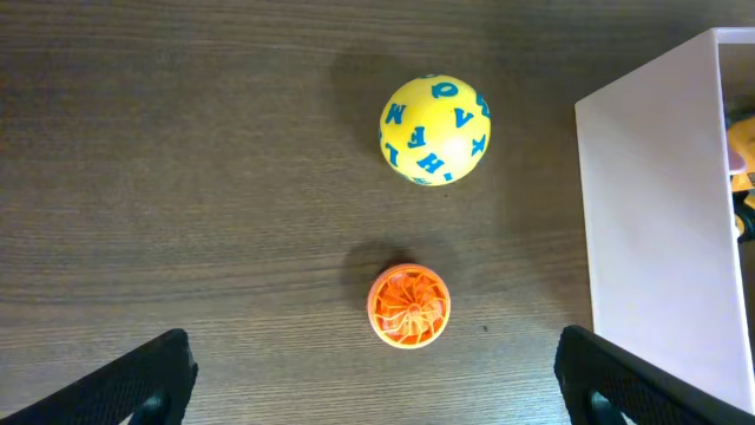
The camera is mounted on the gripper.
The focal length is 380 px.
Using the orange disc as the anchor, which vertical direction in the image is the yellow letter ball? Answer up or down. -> Up.
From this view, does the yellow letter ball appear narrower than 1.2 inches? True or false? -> False.
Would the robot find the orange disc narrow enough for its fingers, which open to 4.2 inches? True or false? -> True.
